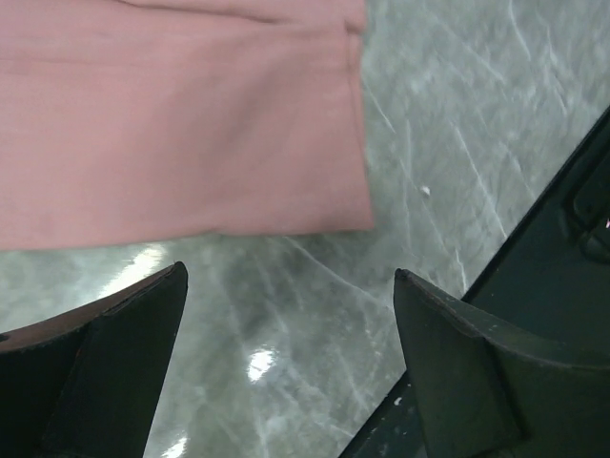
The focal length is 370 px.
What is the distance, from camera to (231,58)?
25.4 centimetres

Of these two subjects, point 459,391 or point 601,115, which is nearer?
point 459,391

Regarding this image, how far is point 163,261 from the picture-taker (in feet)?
0.776

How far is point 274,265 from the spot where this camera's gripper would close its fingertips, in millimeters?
101

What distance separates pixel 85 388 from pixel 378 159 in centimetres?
23.0

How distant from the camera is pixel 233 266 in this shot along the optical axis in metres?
0.244

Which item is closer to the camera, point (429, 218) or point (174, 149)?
point (174, 149)

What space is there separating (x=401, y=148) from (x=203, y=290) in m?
0.172

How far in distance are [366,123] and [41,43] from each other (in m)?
0.215

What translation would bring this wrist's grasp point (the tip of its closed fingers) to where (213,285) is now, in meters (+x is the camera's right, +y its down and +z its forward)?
(-0.053, 0.017, 0.092)

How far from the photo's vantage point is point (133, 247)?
23.4 centimetres

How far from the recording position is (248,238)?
24.8 cm

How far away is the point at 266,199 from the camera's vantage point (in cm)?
25.2

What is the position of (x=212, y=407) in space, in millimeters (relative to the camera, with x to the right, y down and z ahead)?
(-58, 112, 236)

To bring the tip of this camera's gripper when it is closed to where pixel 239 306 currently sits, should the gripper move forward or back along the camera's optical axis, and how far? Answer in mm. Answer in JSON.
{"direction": "forward", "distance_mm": 94}

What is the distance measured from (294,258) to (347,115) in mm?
108

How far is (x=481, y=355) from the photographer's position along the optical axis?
7.5 centimetres

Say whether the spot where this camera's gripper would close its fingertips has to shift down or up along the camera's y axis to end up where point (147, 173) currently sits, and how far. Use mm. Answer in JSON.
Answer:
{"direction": "up", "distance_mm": 55}

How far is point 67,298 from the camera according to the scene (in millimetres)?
225

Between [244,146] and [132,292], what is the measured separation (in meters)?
0.160

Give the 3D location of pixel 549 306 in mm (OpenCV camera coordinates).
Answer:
(188, 58, 283)

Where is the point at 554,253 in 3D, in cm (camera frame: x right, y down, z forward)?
(19.6, 1.7, 28.8)

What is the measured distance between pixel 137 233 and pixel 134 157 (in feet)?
0.159

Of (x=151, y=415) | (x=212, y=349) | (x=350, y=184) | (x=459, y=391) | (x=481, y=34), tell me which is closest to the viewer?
(x=459, y=391)

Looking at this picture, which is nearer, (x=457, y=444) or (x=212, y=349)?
(x=457, y=444)

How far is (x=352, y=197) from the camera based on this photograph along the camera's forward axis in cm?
26.3

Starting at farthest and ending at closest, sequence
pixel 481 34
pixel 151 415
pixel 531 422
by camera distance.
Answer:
pixel 481 34 > pixel 151 415 > pixel 531 422
